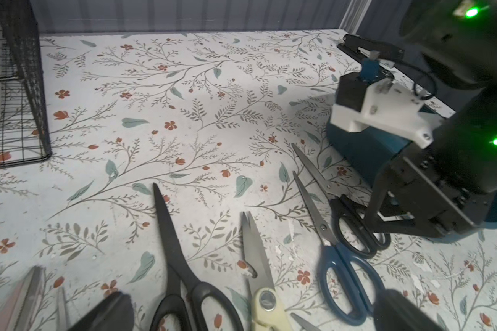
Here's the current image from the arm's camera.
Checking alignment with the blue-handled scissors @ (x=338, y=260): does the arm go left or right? From what I can see, right.
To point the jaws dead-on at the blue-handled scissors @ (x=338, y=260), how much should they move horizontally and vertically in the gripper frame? Move the gripper 8.9 cm to the right and 11.7 cm down.
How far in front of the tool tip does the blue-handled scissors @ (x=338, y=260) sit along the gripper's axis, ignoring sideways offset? About 12.6 cm along the axis.
